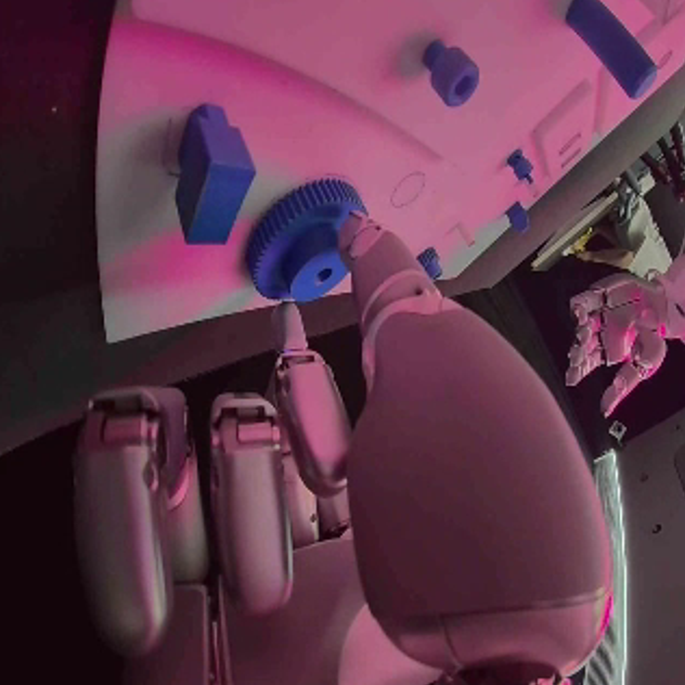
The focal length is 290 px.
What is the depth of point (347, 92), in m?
0.071
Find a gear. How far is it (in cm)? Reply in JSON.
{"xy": [304, 241], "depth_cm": 11.8}
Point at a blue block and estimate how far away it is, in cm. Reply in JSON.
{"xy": [211, 172], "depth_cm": 5.6}
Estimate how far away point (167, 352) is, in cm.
15.0
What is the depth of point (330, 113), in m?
0.087
